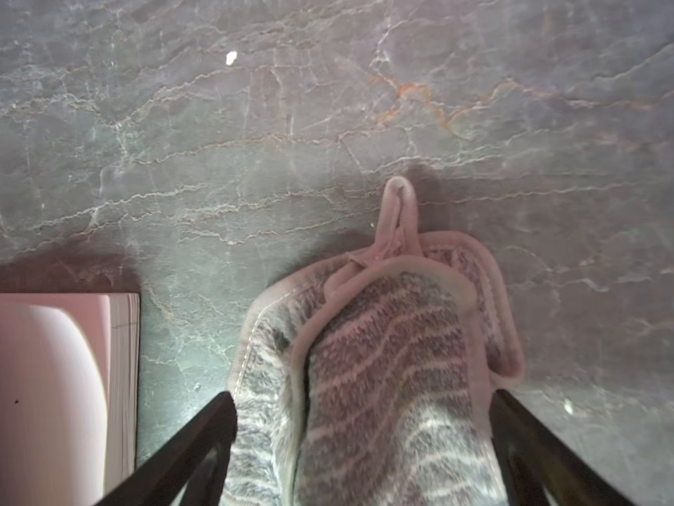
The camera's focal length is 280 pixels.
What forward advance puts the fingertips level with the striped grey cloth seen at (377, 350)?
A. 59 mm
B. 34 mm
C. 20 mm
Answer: C. 20 mm
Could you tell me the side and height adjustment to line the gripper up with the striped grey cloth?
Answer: Right 6 mm / up 6 mm.
